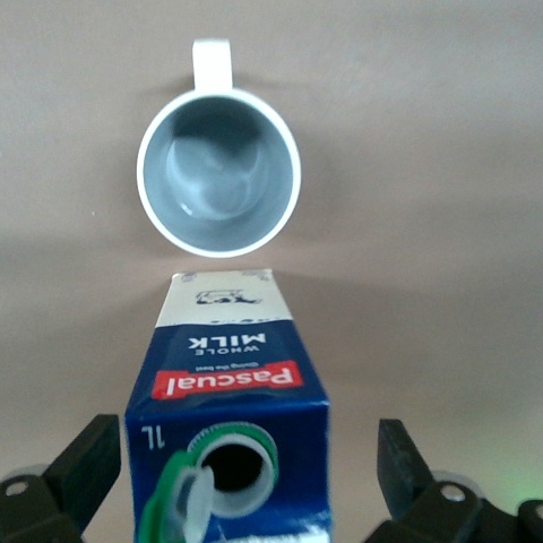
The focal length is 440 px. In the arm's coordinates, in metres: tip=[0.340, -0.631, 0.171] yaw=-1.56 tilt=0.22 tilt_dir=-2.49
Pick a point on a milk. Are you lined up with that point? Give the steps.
Milk: at (233, 380)
Spot straight below the gripper: (249, 442)
Gap right in the image ≈ -0.005 m
Gap up in the image ≈ 0.030 m
Image right, in the arm's axes = (cos(yaw), sin(yaw)) = (cos(-1.56), sin(-1.56)) = (0.011, -1.000)
Image up, in the arm's axes = (-sin(yaw), cos(yaw)) = (1.000, 0.011)
Move = gap right × image right + gap up × image up = -0.005 × (0.011, -1.000) + 0.030 × (1.000, 0.011) = (0.030, 0.005) m
New position = tip + move = (0.340, -0.631) + (0.030, 0.005) = (0.370, -0.626) m
Length of the move = √(0.030² + 0.005²) = 0.030 m
Lined up (within 0.02 m)? 0.030 ≥ 0.02, so no
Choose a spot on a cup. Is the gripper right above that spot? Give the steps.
Cup: at (220, 172)
Spot straight below the gripper: (249, 442)
Gap right in the image ≈ -0.004 m
Gap up in the image ≈ 0.093 m
Image right, in the arm's axes = (cos(yaw), sin(yaw)) = (cos(-1.56), sin(-1.56)) = (0.011, -1.000)
Image up, in the arm's axes = (-sin(yaw), cos(yaw)) = (1.000, 0.011)
Move = gap right × image right + gap up × image up = -0.004 × (0.011, -1.000) + 0.093 × (1.000, 0.011) = (0.093, 0.005) m
New position = tip + move = (0.340, -0.631) + (0.093, 0.005) = (0.433, -0.626) m
Length of the move = √(0.093² + 0.005²) = 0.093 m
Lined up (within 0.02 m)? 0.093 ≥ 0.02, so no
